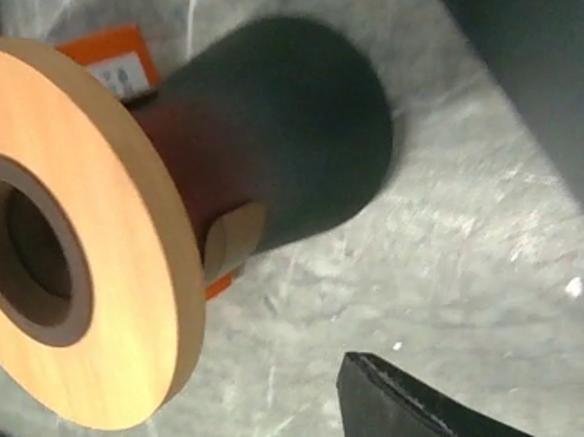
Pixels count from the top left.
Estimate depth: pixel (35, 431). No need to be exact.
57 cm from the camera.
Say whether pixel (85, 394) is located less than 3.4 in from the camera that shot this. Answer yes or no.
No.
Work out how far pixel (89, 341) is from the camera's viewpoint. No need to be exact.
Approximately 20 cm.
